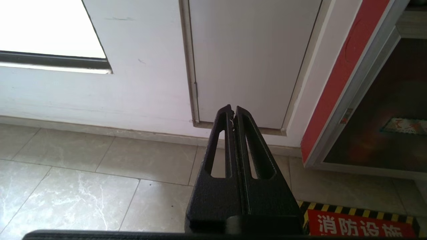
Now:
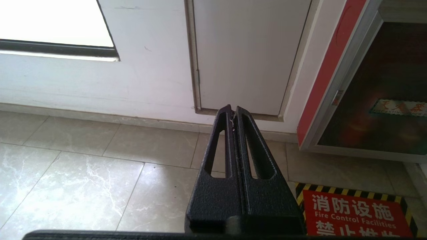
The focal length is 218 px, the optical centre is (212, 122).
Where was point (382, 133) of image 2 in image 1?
[393, 151]
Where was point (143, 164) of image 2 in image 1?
[138, 181]
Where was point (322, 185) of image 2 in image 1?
[328, 204]
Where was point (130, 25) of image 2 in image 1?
[122, 37]
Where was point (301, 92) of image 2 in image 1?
[306, 106]
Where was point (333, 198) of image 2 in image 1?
[340, 219]
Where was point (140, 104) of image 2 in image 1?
[135, 117]
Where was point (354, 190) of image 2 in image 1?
[362, 210]
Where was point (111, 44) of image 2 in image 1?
[103, 56]
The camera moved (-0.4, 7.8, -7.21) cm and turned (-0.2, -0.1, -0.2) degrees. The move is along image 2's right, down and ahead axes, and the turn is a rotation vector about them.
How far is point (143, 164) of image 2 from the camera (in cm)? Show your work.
Same point in image 1: (138, 181)
Lens distortion: small
With the camera's turn undone = (138, 181) rotated by (0.2, 0.1, 0.2) degrees = (138, 180)
Shift in y = 180 - 164 = 16 px
Pixels from centre = 180 - 122 = 58 px
Depth = (focal length * move down - pixels from centre * move ahead) / shift = (218 * 7.8 - 58 * (-7.21)) / 16 = (1700.4 - (-418.18)) / 16 = 2118.58 / 16 = 132.4 cm
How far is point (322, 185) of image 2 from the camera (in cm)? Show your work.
Same point in image 1: (328, 204)
Lens distortion: small
With the camera's turn undone = (328, 204) rotated by (0.2, 0.1, 0.2) degrees = (328, 204)
Shift in y = 204 - 185 = 19 px
Pixels from centre = 204 - 122 = 82 px
Depth = (focal length * move down - pixels from centre * move ahead) / shift = (218 * 7.8 - 82 * (-7.21)) / 19 = (1700.4 - (-591.22)) / 19 = 2291.62 / 19 = 120.6 cm
